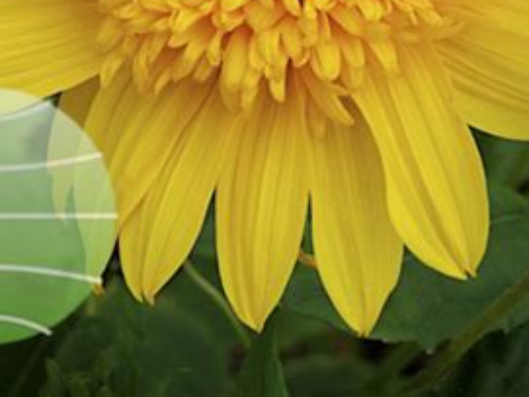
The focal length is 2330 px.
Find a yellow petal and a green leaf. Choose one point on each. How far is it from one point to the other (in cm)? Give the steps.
Yellow petal: pixel (262, 206), depth: about 28.2 cm
Green leaf: pixel (446, 296), depth: about 32.7 cm
Difference across the image: about 3.1 cm
Depth difference = 32.7 - 28.2 = 4.5 cm
Total distance = sqrt(difference across the image^2 + depth difference^2) = sqrt(3.1^2 + 4.5^2) = 5.5 cm
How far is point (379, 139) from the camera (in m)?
0.281
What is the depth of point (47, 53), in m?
0.291
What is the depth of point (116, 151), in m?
0.290
